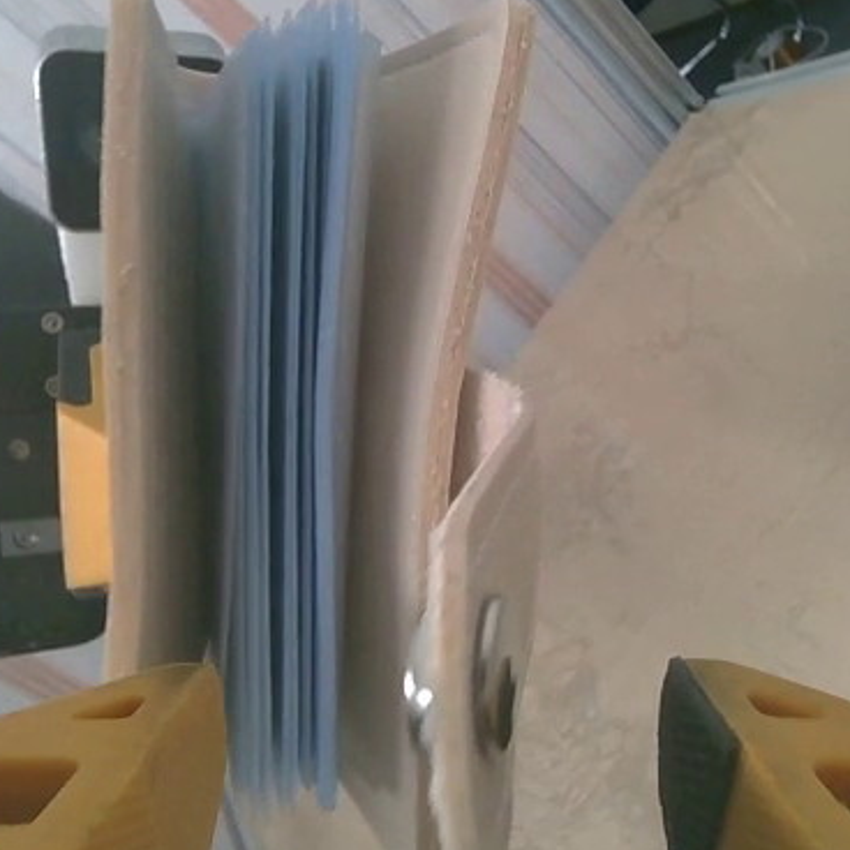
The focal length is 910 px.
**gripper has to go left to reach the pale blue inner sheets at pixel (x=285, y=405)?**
Yes

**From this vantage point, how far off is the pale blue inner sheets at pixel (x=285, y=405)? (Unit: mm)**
It's 97 millimeters away.

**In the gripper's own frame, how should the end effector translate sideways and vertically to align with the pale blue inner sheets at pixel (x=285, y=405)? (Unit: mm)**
You'd move 17 millimeters left and 26 millimeters up.

